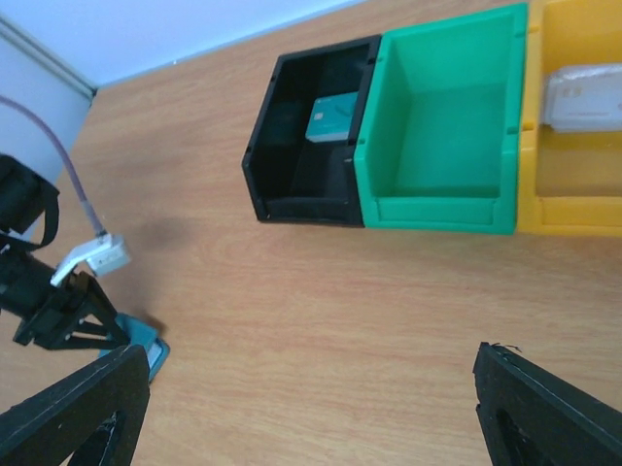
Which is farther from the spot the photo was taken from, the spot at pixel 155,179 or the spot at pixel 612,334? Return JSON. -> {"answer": "spot at pixel 155,179"}
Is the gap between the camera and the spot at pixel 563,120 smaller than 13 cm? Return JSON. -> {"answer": false}
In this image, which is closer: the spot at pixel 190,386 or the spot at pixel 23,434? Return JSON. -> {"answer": "spot at pixel 23,434"}
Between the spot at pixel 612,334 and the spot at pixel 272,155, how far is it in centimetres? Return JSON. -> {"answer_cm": 32.2}
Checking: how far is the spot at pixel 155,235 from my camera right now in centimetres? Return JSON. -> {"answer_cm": 52.0}
